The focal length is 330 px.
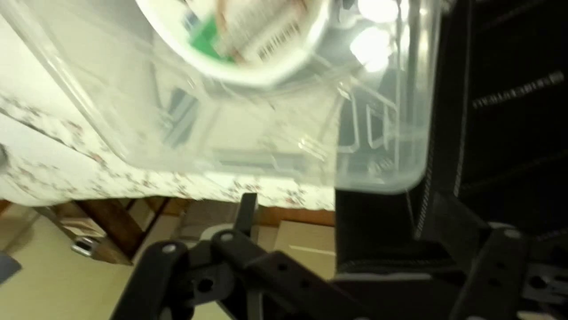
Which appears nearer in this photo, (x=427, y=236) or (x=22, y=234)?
(x=427, y=236)

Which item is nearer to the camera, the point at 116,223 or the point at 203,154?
the point at 203,154

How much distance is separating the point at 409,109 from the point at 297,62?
0.11m

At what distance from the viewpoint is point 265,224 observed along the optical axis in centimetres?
243.6

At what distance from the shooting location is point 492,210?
32.7cm

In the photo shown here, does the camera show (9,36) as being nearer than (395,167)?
No

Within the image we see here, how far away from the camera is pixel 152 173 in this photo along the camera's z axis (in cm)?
89.1

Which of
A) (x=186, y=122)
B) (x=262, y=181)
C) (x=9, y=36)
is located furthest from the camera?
(x=262, y=181)

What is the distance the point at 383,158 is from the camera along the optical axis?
31.3cm

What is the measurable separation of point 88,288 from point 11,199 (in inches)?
44.45

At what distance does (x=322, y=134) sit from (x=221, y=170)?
151 mm

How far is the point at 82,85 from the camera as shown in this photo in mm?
371

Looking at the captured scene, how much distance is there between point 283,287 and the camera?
8.3 cm

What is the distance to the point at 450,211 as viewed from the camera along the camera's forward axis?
0.469 feet

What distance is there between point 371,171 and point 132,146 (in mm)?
305

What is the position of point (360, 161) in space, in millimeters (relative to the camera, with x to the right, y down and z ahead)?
(74, -1, 324)

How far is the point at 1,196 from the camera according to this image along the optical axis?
1.26 m

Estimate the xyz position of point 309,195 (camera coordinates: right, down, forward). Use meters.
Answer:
(0.051, 0.075, 0.728)

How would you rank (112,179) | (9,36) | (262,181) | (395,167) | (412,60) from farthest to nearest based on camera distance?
(112,179)
(262,181)
(9,36)
(395,167)
(412,60)

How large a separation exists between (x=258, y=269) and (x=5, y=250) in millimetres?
2093

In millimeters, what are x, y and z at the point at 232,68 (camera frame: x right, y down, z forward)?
(-41, -72, 249)

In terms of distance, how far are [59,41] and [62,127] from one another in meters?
0.62

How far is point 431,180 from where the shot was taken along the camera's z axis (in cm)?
30.6
